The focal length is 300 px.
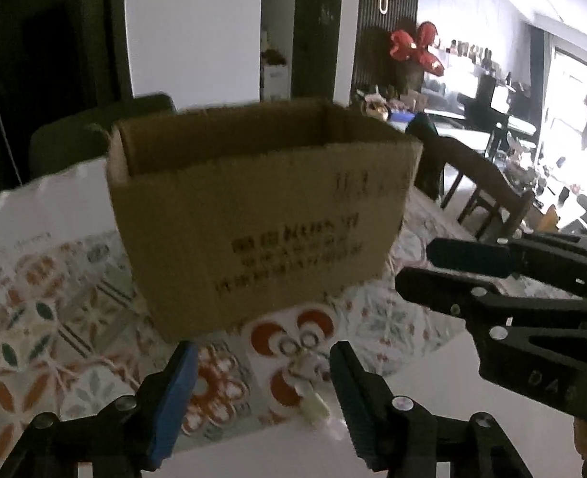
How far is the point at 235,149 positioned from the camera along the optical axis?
0.30m

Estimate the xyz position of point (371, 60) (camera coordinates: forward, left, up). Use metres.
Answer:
(2.209, -0.721, 1.592)

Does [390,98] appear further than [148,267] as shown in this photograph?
Yes

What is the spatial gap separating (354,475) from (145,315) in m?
0.23

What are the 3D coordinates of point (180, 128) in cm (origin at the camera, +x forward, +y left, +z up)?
(25.7, 10.6, 11.0)

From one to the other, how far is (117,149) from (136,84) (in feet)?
3.83

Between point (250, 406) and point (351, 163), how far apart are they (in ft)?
0.62

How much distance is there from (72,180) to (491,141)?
4013mm

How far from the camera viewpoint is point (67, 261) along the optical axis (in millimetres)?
288

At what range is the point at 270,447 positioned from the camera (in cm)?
16.9

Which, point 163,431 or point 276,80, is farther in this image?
point 276,80

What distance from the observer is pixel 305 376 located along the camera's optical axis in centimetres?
21.3

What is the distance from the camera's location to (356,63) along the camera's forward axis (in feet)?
7.22

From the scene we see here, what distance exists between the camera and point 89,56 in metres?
0.92

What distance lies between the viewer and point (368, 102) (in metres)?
2.15

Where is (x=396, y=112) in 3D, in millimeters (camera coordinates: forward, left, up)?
(2177, -861, 1051)

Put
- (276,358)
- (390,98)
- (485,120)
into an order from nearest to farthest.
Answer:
(276,358) < (390,98) < (485,120)

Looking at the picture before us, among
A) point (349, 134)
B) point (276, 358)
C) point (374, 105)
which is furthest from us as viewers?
point (374, 105)

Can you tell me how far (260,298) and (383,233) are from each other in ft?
0.40

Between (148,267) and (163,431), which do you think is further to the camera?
(148,267)

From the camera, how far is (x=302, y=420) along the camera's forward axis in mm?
187

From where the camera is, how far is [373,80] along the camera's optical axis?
2.35 m

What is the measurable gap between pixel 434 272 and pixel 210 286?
0.15 metres
